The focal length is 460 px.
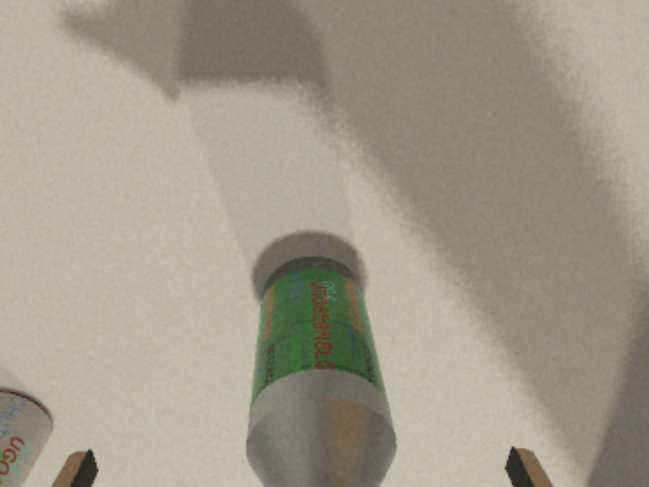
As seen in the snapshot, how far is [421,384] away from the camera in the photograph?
35.2cm

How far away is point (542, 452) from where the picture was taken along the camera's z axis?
0.400 metres

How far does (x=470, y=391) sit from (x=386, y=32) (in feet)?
0.874

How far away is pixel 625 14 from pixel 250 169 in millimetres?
205

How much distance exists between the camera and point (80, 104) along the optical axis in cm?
23.9

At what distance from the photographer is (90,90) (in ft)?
0.774

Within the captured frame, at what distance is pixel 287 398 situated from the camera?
0.193 meters

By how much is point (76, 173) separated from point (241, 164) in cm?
9.5

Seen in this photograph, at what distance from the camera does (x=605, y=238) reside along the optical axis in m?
0.299

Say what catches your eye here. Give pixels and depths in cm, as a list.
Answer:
- bottle (319, 419): 18.6 cm

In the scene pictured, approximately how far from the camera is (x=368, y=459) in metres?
0.186

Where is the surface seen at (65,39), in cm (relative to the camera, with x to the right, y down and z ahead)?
(-12.9, -10.1, 22.4)

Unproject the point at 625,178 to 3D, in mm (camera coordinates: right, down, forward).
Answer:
(176, -38, 280)

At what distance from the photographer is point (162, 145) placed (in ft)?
0.827
